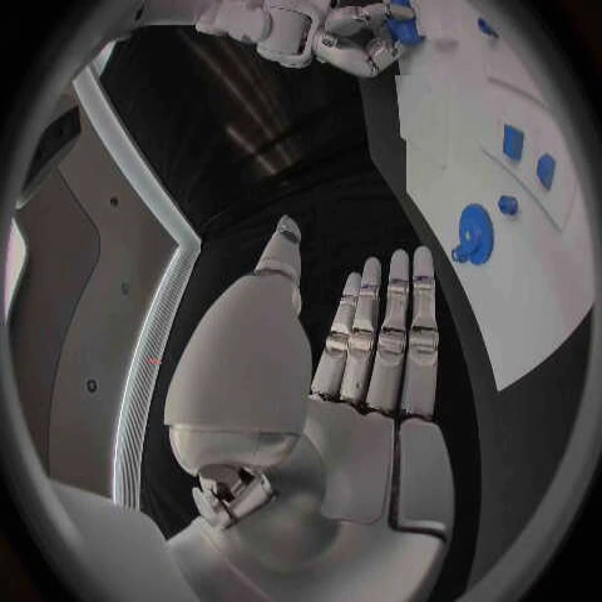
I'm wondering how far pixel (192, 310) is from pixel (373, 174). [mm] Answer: 1703 mm
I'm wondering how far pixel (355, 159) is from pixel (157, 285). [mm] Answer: 1866 mm
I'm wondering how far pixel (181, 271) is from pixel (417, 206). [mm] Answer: 1843 mm
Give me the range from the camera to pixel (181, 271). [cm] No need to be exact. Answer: 142 cm
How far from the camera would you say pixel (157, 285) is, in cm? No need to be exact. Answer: 121 cm
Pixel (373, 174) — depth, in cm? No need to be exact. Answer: 112 cm
